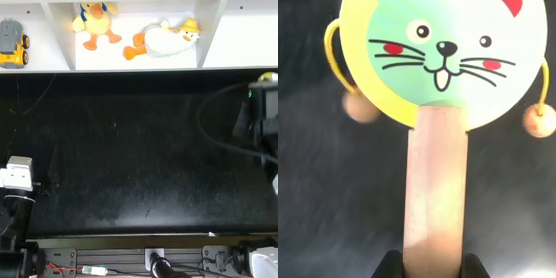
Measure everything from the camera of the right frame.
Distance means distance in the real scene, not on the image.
Judging from the image, how far is pixel 317,108 from pixel 302,233? Round it. Use a full sentence.
The distance separating pixel 317,108 and pixel 302,233 is roughly 3 inches.
Judging from the image, how far is pixel 502,139 from the cat-faced rattle drum at pixel 441,41? Round it. Use a full sentence.
The distance separating pixel 502,139 and the cat-faced rattle drum at pixel 441,41 is roughly 7 inches.
Judging from the image, how far is pixel 439,276 from pixel 516,159? Round it. Use a full sentence.
The distance separating pixel 439,276 and pixel 516,159 is roughly 7 inches.
Judging from the image, how far is pixel 474,250 from pixel 435,127? Round it. Use a full sentence.
The distance separating pixel 474,250 and pixel 435,127 is roughly 7 inches.
How far is pixel 502,139 from where the picture was taken? Round it. Use a full sentence.
From the viewpoint of this photo, pixel 502,139 is 10 inches away.
Looking at this photo, would you say pixel 516,159 is nearer to the camera than the cat-faced rattle drum at pixel 441,41?
No
What's the z-distance of pixel 439,276 from the camera? Round it. Use a full sentence.
The z-distance from the camera to pixel 439,276 is 3 inches.
